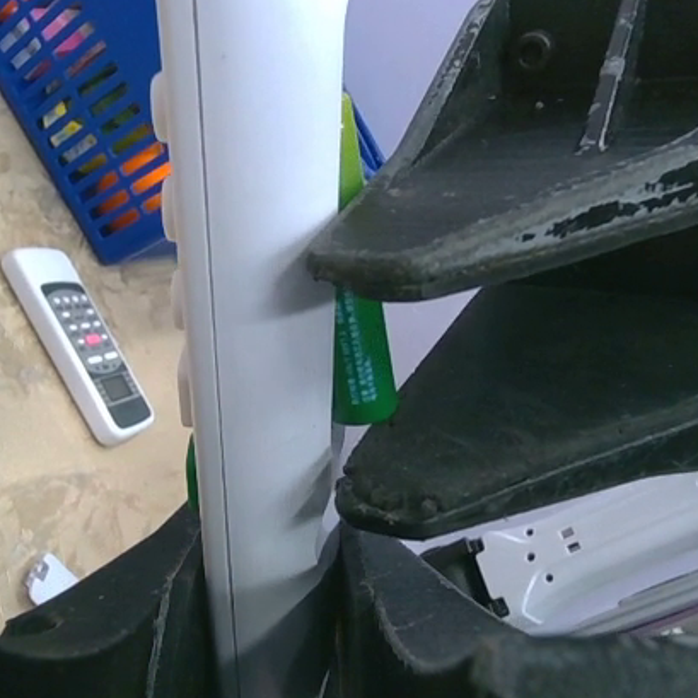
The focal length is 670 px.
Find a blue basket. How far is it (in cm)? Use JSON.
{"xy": [65, 40], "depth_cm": 46.6}
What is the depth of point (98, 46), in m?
0.46
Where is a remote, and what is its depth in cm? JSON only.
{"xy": [77, 338], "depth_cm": 41.0}
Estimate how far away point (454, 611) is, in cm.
7.8
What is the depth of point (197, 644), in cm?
9.2
